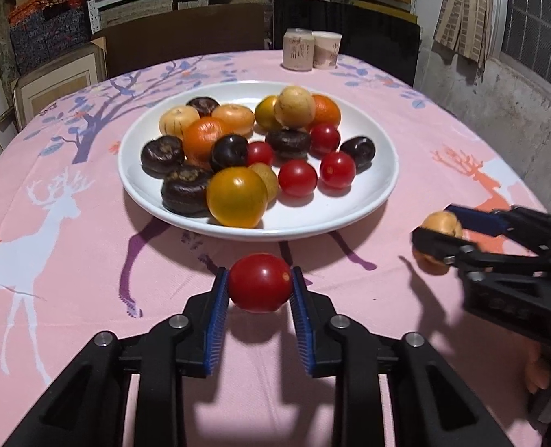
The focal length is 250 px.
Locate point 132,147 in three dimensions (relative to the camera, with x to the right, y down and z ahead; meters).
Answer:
(-0.128, -0.068, 0.191)

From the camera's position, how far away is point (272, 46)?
1058 millimetres

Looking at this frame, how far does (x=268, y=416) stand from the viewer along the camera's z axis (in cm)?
10.1

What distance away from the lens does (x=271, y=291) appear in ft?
0.345

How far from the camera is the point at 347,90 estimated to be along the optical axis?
0.383 m

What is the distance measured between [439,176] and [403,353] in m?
0.249

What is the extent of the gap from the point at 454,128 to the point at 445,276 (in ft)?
1.014

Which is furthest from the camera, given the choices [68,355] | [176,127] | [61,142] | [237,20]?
[237,20]

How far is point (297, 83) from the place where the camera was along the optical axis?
0.390m

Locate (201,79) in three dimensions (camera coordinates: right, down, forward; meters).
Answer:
(-0.134, -0.269, 0.396)

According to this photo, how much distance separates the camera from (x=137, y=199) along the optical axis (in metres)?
0.141

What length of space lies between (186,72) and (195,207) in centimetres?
42.9

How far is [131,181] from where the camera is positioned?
0.158 meters

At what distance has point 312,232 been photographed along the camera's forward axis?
136 mm

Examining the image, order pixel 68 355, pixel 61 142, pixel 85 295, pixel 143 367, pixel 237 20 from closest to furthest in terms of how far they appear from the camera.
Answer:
pixel 143 367 → pixel 68 355 → pixel 85 295 → pixel 61 142 → pixel 237 20

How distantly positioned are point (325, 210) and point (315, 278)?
2.15 inches

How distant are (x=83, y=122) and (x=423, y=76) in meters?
1.861

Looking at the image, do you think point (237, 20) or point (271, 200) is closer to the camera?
point (271, 200)

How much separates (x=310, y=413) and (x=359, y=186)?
0.562ft

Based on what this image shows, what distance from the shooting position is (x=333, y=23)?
1952 mm

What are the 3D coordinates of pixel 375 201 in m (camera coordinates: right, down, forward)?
(0.065, -0.014, 0.155)

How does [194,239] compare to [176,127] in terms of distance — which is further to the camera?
[176,127]
